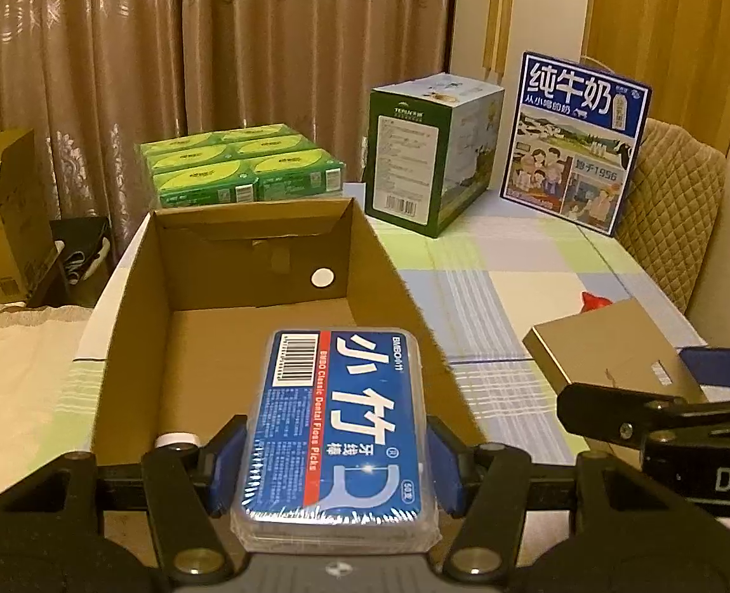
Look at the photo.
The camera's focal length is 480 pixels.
The estimated depth of point (714, 282) from the camera is 980 mm.
The open brown cardboard box at pixel (128, 312) is at a depth of 327 mm.
How much farther point (153, 54) is than the blue label at pixel (341, 433) from the camera: 1210 mm.
As the crow flies, the open brown cardboard box at pixel (128, 312) to the blue label at pixel (341, 433) is 262 mm.
Between point (711, 476) and point (44, 82), the one more in the foreground is point (711, 476).
The depth of point (81, 122) is 1409 mm.
